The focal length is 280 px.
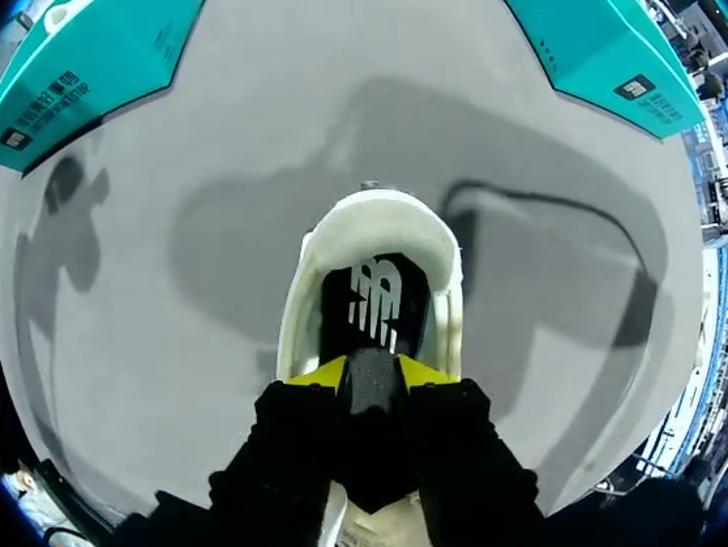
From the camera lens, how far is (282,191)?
0.614ft

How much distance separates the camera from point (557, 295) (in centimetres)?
21.0

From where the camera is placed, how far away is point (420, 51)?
7.65 inches

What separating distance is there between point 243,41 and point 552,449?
1.798 feet

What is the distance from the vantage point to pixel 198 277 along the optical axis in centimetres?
18.2

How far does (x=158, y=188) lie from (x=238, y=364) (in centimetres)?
15.8

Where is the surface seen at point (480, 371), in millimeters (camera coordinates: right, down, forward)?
(95, 82, 203)

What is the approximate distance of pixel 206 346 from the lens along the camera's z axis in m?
0.183

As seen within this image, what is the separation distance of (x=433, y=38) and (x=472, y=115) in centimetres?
10.0

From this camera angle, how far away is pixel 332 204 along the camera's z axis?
0.190 meters

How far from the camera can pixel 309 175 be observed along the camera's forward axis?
189 millimetres

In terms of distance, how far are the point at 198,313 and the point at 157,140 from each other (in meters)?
0.159

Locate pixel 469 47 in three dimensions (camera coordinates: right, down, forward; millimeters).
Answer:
(107, -231, 199)

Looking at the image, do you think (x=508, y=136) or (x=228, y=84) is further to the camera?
(x=508, y=136)

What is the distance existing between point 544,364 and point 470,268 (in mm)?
128

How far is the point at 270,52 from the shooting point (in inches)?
7.14

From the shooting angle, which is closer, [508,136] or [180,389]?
[180,389]

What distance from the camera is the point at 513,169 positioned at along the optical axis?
204 millimetres

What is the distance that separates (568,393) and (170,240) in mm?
402

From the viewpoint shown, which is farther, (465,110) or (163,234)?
(465,110)

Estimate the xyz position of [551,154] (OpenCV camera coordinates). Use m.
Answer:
(0.184, -0.115, 0.208)
